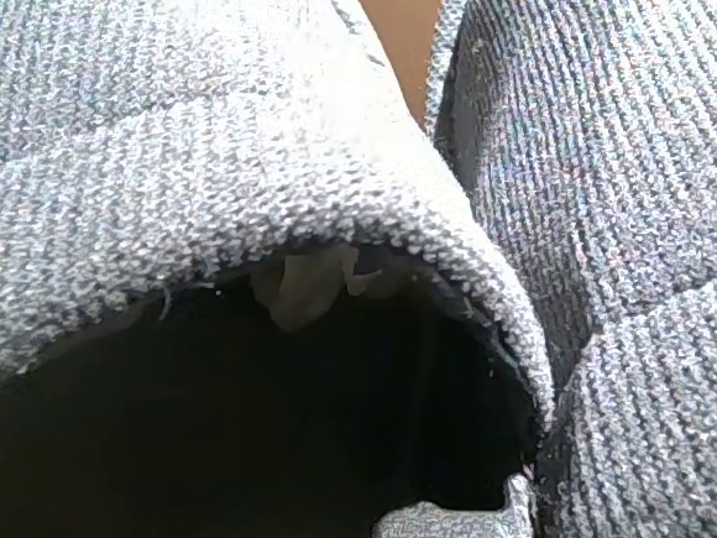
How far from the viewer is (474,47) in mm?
123

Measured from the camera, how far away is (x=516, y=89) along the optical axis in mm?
112

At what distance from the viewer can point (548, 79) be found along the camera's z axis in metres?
0.107

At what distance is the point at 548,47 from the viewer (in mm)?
109

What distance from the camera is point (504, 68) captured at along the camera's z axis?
11.6cm

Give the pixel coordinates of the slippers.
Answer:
(517, 249)
